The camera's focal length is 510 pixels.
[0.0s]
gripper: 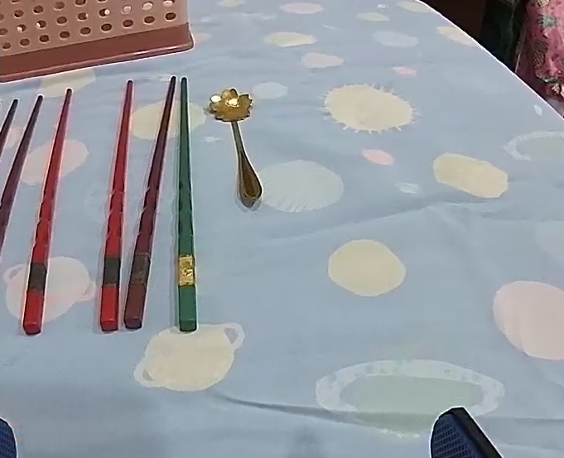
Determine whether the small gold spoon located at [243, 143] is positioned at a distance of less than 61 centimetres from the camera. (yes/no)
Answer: yes
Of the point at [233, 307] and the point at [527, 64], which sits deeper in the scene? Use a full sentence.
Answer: Between the point at [233, 307] and the point at [527, 64], the one lying at greater depth is the point at [527, 64].
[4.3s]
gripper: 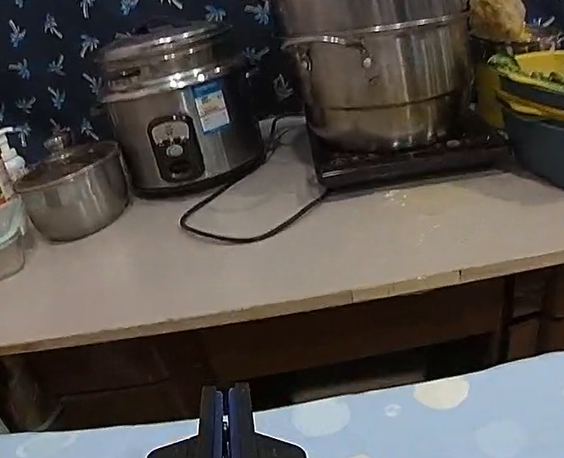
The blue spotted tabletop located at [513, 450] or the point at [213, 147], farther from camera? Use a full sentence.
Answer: Comparing the point at [213, 147] and the blue spotted tabletop located at [513, 450], the more distant object is the point at [213, 147].
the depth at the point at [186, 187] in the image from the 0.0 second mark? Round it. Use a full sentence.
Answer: The distance between the lens and the point at [186, 187] in the image from the 0.0 second mark is 27 centimetres.
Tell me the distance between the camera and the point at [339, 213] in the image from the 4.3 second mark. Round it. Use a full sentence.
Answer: The range from the camera to the point at [339, 213] in the image from the 4.3 second mark is 67 centimetres.
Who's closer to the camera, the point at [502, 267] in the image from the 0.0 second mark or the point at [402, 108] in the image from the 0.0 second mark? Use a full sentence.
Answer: In the depth comparison of the point at [502, 267] in the image from the 0.0 second mark and the point at [402, 108] in the image from the 0.0 second mark, the closer one is the point at [502, 267] in the image from the 0.0 second mark.
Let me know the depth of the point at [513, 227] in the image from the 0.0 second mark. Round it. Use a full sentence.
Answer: The distance between the camera and the point at [513, 227] in the image from the 0.0 second mark comes out to 26 centimetres.
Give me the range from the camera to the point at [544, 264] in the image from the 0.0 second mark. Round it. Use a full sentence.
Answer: From where the picture was taken, the point at [544, 264] in the image from the 0.0 second mark is about 24 centimetres away.
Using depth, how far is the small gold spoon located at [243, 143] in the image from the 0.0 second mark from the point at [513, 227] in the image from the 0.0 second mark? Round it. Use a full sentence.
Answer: The small gold spoon located at [243, 143] in the image from the 0.0 second mark and the point at [513, 227] in the image from the 0.0 second mark are 17 centimetres apart.
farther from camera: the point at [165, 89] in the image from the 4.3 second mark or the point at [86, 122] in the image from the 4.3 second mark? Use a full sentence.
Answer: Of the point at [165, 89] in the image from the 4.3 second mark and the point at [86, 122] in the image from the 4.3 second mark, the more remote from the camera is the point at [86, 122] in the image from the 4.3 second mark.
